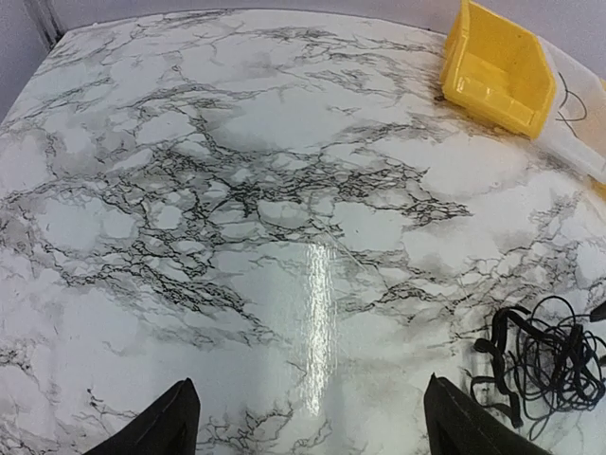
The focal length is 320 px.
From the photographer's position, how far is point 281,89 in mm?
300

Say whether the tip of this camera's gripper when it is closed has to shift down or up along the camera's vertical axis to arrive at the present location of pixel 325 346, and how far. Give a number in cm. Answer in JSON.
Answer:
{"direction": "down", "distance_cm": 2.2}

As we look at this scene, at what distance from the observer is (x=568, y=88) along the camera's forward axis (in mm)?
330

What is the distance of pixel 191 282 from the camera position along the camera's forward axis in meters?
0.214

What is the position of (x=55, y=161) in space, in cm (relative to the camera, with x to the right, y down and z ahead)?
(-25.5, -7.3, 24.6)

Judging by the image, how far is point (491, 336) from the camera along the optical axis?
8.09 inches

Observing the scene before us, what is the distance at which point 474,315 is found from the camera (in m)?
0.221

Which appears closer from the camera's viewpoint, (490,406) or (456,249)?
(490,406)

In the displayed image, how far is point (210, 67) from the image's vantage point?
0.309 meters

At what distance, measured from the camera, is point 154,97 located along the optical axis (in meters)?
0.286

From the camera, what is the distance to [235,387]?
188 mm

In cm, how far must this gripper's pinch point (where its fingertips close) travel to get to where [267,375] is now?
11.1

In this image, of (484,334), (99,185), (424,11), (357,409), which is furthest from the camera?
(424,11)

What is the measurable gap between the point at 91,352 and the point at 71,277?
0.207ft

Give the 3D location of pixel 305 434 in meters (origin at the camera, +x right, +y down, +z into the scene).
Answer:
(-0.002, 0.129, 0.179)

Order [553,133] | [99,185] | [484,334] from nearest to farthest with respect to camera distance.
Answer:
[484,334] → [99,185] → [553,133]

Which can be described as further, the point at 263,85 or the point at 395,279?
the point at 263,85

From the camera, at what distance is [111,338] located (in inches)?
7.49

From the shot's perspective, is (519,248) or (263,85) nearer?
(519,248)

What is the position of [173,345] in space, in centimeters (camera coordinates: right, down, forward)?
(-9.2, 7.5, 19.4)

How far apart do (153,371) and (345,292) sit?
5.69 inches

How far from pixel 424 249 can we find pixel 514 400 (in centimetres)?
14.0

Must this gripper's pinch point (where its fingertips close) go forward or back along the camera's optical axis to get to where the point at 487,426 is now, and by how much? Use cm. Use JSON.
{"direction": "back", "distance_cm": 3.4}

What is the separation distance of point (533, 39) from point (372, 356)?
435 millimetres

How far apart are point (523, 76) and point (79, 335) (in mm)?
536

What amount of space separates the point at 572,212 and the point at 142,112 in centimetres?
47.6

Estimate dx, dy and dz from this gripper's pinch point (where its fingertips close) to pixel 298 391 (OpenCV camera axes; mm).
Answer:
(-8, 49, 97)
